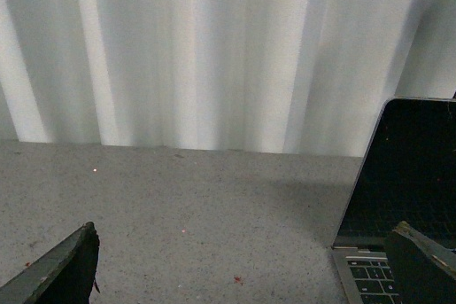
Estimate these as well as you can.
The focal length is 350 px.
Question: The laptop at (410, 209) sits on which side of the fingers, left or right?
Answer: right

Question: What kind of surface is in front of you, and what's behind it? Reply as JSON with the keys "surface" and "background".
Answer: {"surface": "flat, speckled grey-brown surface with a few small specks on it", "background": "pale whitish curtain hanging in folds"}

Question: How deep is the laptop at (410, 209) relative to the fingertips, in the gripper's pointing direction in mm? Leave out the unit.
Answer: 239

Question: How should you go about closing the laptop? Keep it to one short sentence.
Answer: Push the top edge of the screen gently down towards the keyboard, without pressing hard on the display.

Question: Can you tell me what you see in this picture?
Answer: An open laptop with a dark screen and black keys sits at the right on a speckled grey surface, with a pale curtain behind it and dark gripper fingers at the lower corners.

